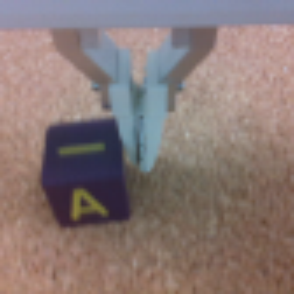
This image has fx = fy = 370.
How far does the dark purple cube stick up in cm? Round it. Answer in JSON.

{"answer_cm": 4}

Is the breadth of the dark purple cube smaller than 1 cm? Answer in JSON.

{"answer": false}

